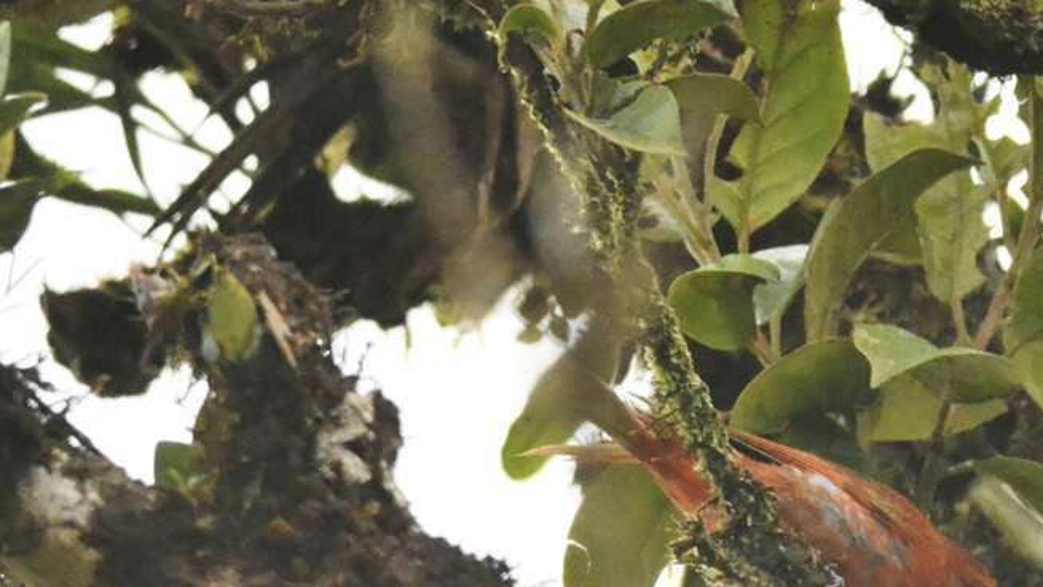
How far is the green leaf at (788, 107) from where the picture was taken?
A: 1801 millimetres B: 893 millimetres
B: 893 millimetres
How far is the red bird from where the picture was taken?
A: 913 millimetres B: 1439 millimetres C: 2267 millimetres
A: 913 millimetres
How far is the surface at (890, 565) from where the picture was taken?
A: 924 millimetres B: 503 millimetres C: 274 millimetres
A: 924 millimetres
